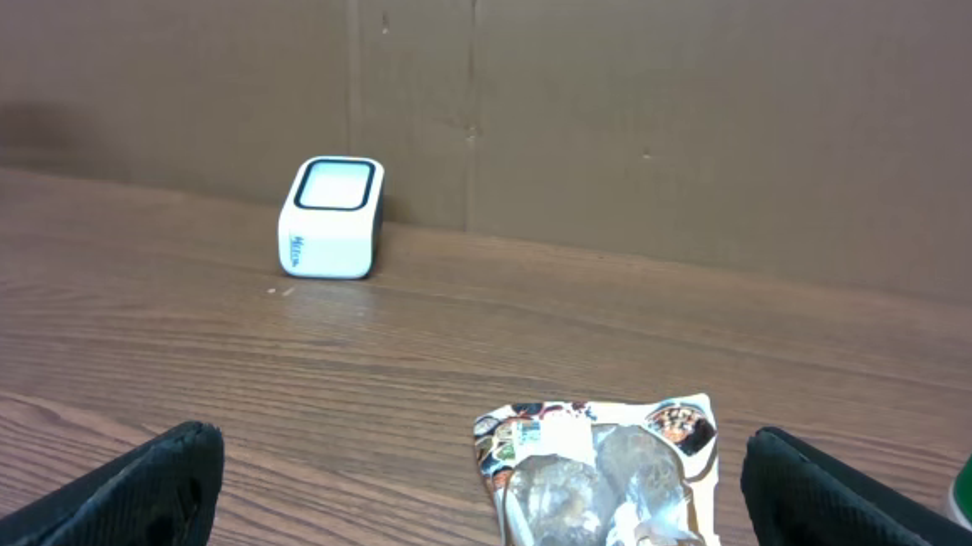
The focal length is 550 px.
Q1. Width across the scanner located at (331, 219), please. Tell me briefly.
A1. Something like 9.6 cm.

Q2. Looking at this photo, what's the depth of the bag located at (606, 474)? Tell me briefly.
A2. Close to 29.1 cm.

Q3. The scanner located at (331, 219) is how far from the camera? Tell me briefly.
A3. Estimated at 51.3 cm.

